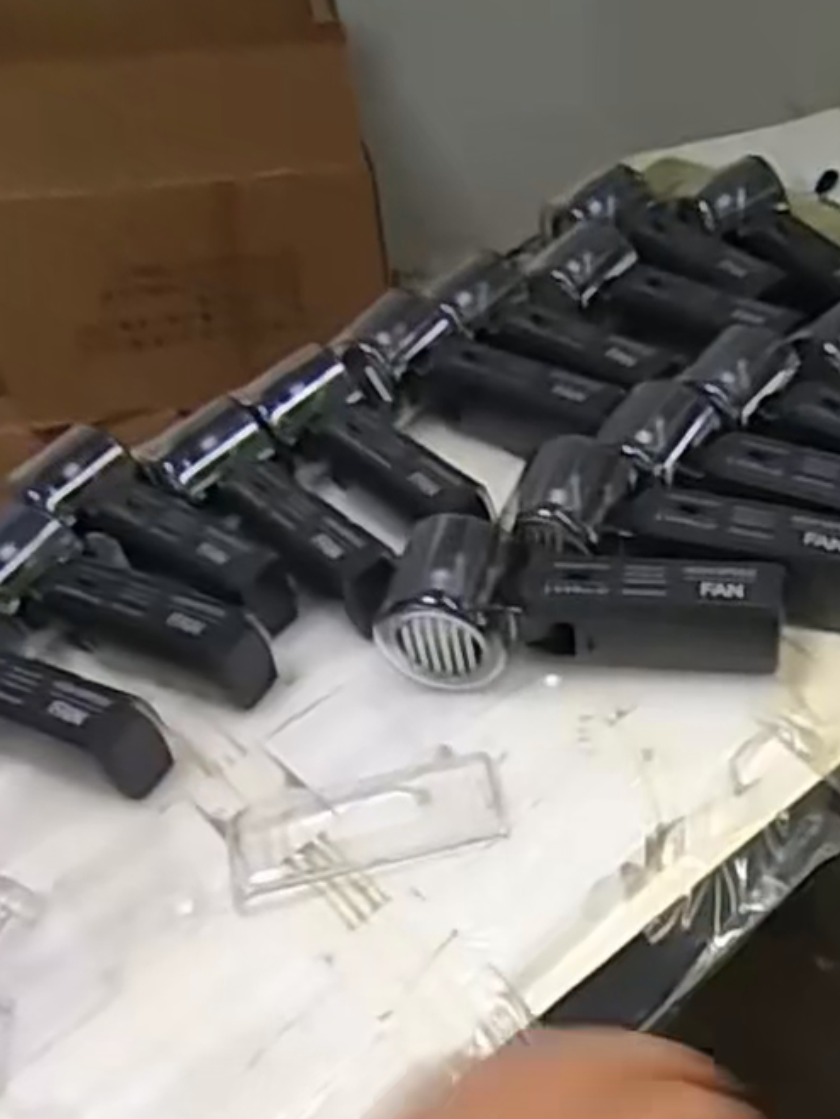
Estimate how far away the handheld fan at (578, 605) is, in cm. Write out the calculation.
Endpoints: (386, 590), (780, 652)
Physical size ~ 16.7 cm
Apparent size = sqrt((780 - 386)**2 + (652 - 590)**2) = 399 px
Focal length ~ 1110 px
Distance = focal length * physical size / apparent size = 1110 * 16.7 / 399 = 46.5 cm
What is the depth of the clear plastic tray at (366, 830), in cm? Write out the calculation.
Endpoints: (229, 860), (500, 787)
Physical size ~ 11.0 cm
Apparent size = sqrt((500 - 229)**2 + (860 - 787)**2) = 281 px
Distance = focal length * physical size / apparent size = 1110 * 11.0 / 281 = 43.5 cm
